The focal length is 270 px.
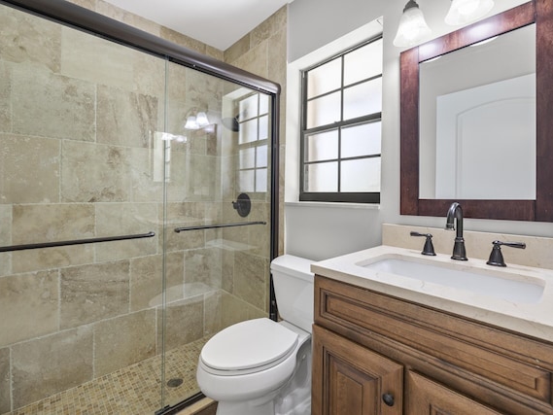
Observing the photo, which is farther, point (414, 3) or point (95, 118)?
point (95, 118)

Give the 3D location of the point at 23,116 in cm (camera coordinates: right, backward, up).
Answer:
(-133, -138, 48)

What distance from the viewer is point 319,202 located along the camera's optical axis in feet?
5.73

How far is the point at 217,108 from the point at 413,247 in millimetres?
1439

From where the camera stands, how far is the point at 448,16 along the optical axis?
3.65 ft

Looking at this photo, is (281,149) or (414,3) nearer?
(414,3)

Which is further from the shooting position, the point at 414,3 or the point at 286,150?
the point at 286,150

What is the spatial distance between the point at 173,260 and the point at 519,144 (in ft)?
6.17

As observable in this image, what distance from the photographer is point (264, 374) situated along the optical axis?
1.14m

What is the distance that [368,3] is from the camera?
57.1 inches

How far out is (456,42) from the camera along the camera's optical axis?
1.17 m

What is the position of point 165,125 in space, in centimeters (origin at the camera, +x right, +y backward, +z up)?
(-74, -178, 54)

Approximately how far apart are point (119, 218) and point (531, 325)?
194 centimetres

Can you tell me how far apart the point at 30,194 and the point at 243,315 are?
58.7 inches

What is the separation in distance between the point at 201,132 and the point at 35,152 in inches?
36.5

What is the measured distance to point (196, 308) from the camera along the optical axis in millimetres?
1926

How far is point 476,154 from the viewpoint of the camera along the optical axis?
44.9 inches

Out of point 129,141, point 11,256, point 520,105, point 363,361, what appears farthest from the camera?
point 129,141

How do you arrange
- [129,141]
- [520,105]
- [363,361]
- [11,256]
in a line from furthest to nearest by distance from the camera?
1. [129,141]
2. [11,256]
3. [520,105]
4. [363,361]

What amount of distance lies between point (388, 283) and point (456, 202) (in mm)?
581

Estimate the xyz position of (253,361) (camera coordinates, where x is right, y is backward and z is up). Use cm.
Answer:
(-10, -115, -64)

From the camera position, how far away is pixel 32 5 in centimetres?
103

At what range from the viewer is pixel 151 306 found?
1884 mm
